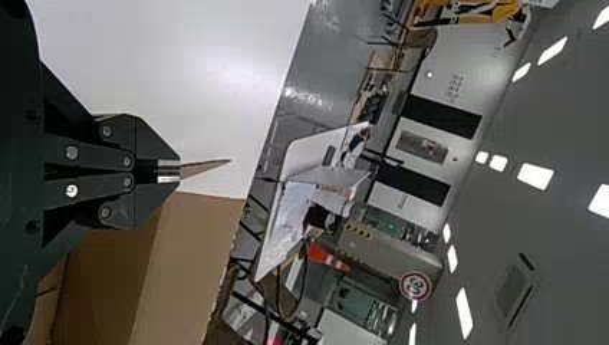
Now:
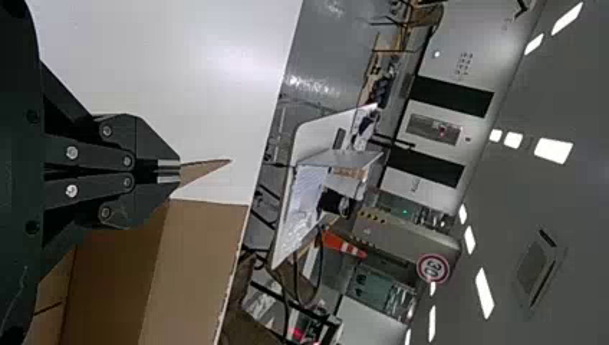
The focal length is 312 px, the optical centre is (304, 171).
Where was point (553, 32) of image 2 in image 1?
[539, 62]
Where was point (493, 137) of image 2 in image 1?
[479, 159]
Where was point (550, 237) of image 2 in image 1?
[529, 260]
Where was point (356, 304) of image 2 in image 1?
[338, 317]
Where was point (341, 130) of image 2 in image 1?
[331, 147]
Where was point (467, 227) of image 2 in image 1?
[450, 246]
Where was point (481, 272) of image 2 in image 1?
[462, 292]
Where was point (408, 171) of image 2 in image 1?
[396, 187]
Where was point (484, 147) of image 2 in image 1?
[470, 168]
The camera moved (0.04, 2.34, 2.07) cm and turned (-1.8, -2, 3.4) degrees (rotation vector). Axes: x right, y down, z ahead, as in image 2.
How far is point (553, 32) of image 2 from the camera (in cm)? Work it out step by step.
Match in image 1: (539, 62)
Lens distortion: small
With the camera's turn undone = (539, 62) rotated by (1.8, 2, -3.4) degrees = (552, 33)
Disparity in x = 552 - 553 = -1 px, too small to triangulate
Depth ≈ 643.4 cm
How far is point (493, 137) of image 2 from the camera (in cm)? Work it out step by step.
Match in image 1: (479, 159)
Lens distortion: small
With the camera's turn undone = (479, 159) rotated by (1.8, 2, -3.4) degrees = (493, 138)
Disparity in y = 138 - 137 = 1 px, too small to triangulate
Depth ≈ 845.0 cm
